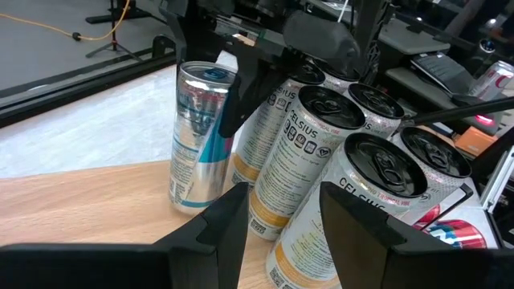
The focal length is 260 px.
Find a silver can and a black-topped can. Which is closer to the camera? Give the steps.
Silver can: pixel (201, 148), depth ≈ 20.6 cm
Black-topped can: pixel (325, 117), depth ≈ 17.8 cm
Depths: 17.8 < 20.6
Closer: black-topped can
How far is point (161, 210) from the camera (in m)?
0.254
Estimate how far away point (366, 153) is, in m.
0.159
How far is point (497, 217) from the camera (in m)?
0.610
